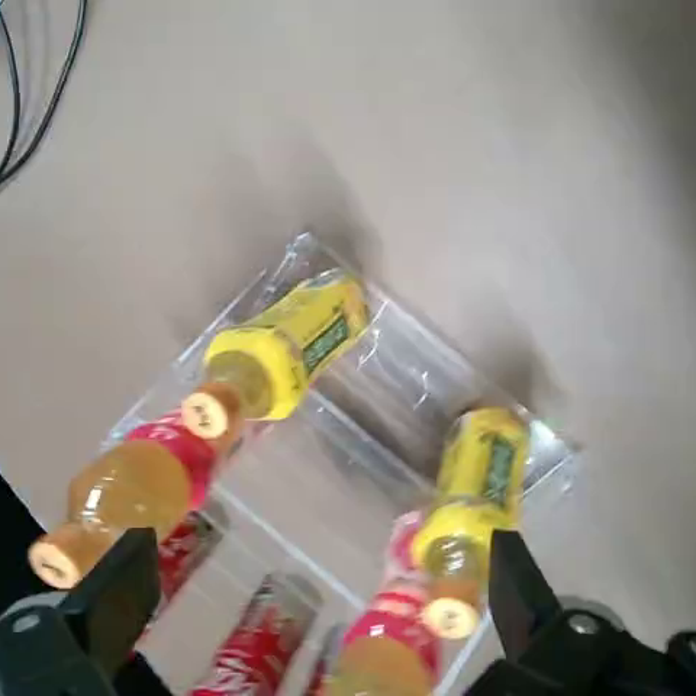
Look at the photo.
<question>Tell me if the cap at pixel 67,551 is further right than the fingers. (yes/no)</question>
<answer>No.</answer>
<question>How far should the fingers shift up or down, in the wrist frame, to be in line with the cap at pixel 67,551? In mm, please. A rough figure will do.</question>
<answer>Down 66 mm.</answer>
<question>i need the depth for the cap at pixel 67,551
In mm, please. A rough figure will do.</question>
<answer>Around 286 mm.</answer>
